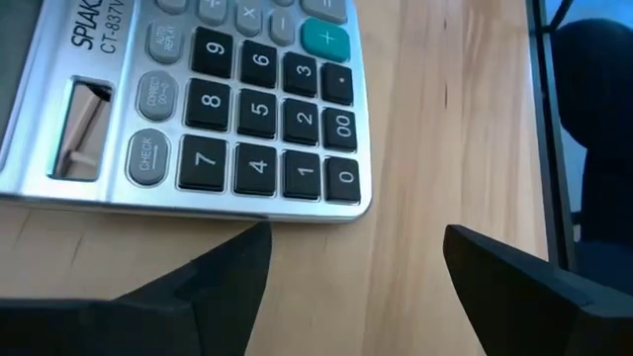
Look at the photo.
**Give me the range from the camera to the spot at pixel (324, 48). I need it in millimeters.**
approximately 137 mm

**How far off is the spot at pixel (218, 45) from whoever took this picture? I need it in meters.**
approximately 0.119 m

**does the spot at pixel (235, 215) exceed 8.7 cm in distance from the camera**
yes

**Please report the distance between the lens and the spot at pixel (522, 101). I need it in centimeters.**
approximately 19.7 cm

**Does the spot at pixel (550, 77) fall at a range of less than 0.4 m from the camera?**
yes

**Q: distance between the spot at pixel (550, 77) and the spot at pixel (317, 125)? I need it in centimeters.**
approximately 18.0 cm

